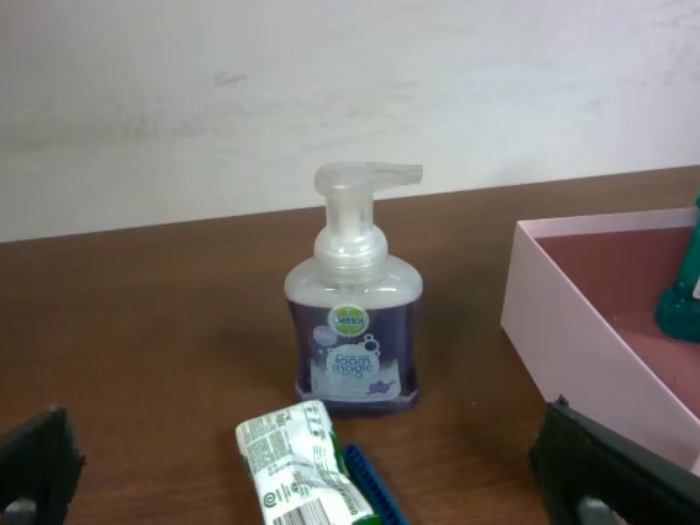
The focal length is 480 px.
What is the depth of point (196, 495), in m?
0.274
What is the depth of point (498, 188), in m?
0.632
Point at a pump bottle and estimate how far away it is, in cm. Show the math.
Location: (355, 285)
Edge pixels: (285, 289), (422, 289)
Apparent size = 422 - 285 = 137 px
True size ~ 7.9 cm
Depth = focal length * true size / apparent size = 480 * 7.9 / 137 = 27.7 cm
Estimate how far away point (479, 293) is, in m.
0.427
